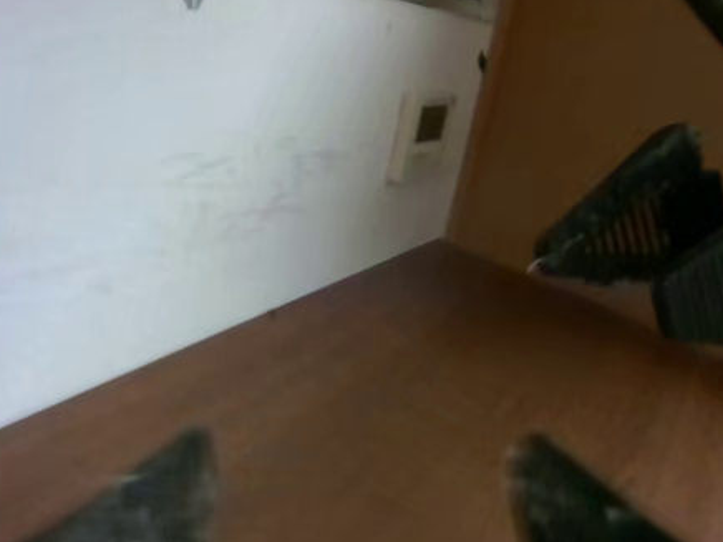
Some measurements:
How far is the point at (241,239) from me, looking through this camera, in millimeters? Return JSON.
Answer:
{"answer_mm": 572}
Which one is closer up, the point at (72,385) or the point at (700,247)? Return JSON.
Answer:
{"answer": "point at (700,247)"}
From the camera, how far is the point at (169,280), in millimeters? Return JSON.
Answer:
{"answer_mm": 517}
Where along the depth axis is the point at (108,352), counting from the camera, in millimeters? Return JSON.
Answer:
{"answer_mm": 490}
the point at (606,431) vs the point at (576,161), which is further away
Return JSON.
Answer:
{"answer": "point at (576,161)"}
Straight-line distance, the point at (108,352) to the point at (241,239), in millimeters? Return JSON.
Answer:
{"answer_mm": 168}
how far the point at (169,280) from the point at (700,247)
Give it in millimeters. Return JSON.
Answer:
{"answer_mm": 474}
